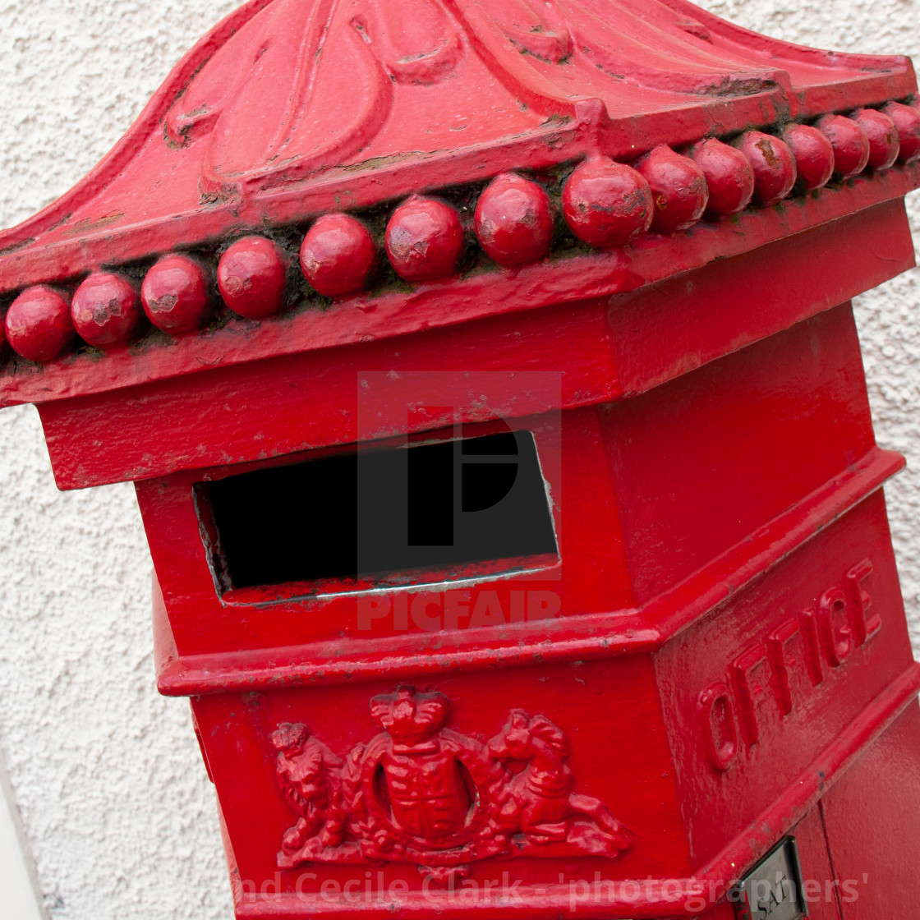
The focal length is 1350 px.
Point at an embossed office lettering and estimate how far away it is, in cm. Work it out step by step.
Pixel: (784, 666)
Edge pixels: (704, 743), (871, 572)
Size in the image = sqrt((871 - 704)^2 + (743 - 572)^2) = 239 px
Physical size: about 11.3 cm
Depth = focal length * physical size / size in the image = 1350 * 11.3 / 239 = 63.8 cm
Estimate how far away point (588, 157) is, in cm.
51.1
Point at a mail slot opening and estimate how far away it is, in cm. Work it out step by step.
Pixel: (384, 513)
Edge pixels: (215, 530), (546, 497)
Size in the image = sqrt((546 - 215)^2 + (530 - 497)^2) = 333 px
Physical size: about 19.6 cm
Depth = focal length * physical size / size in the image = 1350 * 19.6 / 333 = 79.5 cm
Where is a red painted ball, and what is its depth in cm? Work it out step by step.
Pixel: (606, 202)
Edge pixels: (566, 184), (650, 223)
Size in the image = sqrt((650 - 566)^2 + (223 - 184)^2) = 93 px
Physical size: about 3.5 cm
Depth = focal length * physical size / size in the image = 1350 * 3.5 / 93 = 50.8 cm
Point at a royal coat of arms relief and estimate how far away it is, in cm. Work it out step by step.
Pixel: (437, 791)
Edge pixels: (280, 783), (608, 811)
Size in the image = sqrt((608 - 280)^2 + (811 - 783)^2) = 329 px
Physical size: about 14.7 cm
Depth = focal length * physical size / size in the image = 1350 * 14.7 / 329 = 60.3 cm
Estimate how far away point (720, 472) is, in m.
0.616
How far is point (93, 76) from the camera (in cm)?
104.4
